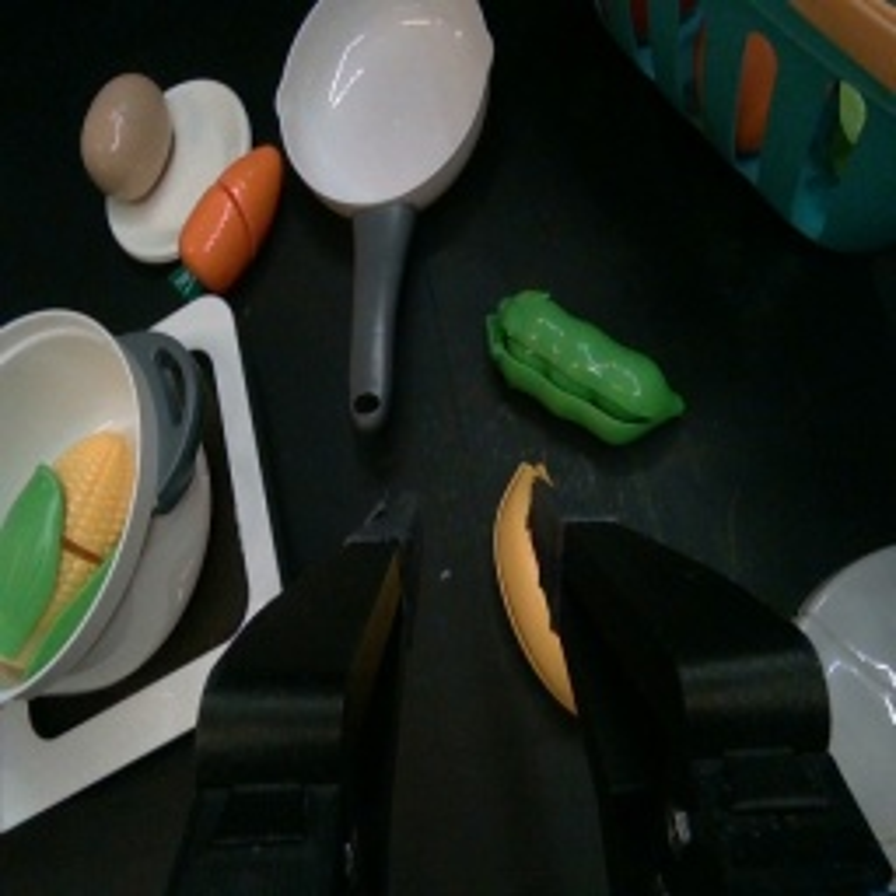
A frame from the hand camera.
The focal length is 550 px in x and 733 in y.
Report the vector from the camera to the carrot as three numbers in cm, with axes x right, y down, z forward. [-11.9, -9.7, 29.9]
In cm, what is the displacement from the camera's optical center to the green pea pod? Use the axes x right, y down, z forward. [5.7, -2.8, 23.8]
